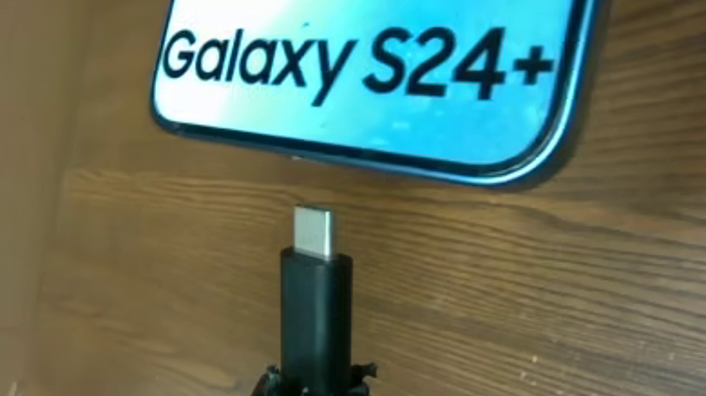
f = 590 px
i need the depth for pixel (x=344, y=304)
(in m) The distance between the lens and pixel (x=344, y=304) is 0.086 meters.
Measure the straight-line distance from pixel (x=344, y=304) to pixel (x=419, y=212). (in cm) The actual distance between pixel (x=344, y=304) and pixel (x=419, y=212) is close to 29.5 centimeters.
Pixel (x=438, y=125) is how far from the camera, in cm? Looking through the camera, pixel (x=438, y=125) is about 7.0 centimeters away.
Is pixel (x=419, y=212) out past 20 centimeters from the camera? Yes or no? yes
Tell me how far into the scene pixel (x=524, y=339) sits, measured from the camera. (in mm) Looking through the camera, pixel (x=524, y=339) is about 317 millimeters away.
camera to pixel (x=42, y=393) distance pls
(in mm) Pixel (x=42, y=393) sits 725 millimeters from the camera.
